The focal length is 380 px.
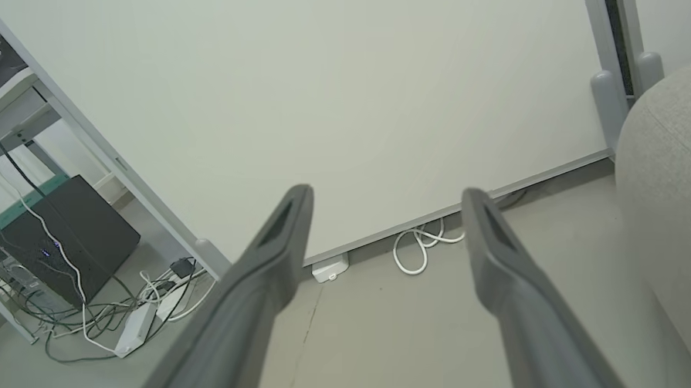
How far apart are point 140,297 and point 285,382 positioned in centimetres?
95.0

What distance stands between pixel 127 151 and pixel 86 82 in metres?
0.16

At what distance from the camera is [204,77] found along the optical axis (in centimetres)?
74.5

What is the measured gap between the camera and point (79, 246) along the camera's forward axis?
188.4 centimetres

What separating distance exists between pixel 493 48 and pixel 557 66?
4.80 inches

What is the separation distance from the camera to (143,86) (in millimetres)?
777

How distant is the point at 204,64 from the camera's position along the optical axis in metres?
0.73

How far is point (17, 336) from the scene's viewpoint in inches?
76.36

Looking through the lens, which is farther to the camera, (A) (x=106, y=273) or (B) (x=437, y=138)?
(A) (x=106, y=273)

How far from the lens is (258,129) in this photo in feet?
2.60

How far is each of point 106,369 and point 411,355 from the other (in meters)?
1.06

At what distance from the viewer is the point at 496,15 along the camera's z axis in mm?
593

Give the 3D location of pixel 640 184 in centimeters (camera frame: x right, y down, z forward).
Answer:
(29.3, -0.8, 34.0)

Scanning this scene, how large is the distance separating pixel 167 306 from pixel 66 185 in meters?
1.11

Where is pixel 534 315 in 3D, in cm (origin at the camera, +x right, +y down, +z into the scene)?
(3.5, 2.3, 6.7)

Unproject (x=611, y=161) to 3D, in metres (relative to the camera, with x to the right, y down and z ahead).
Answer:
(0.585, -0.070, 0.761)

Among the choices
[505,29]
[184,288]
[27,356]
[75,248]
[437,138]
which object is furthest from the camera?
[75,248]

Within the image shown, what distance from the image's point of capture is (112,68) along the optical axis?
2.511 feet

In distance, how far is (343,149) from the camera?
2.574 feet

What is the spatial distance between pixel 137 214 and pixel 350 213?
2197mm

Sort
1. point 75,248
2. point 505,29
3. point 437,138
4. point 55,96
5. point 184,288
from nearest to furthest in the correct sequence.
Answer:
point 505,29, point 437,138, point 55,96, point 184,288, point 75,248

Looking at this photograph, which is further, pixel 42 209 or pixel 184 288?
pixel 42 209

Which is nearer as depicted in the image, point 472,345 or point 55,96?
point 472,345
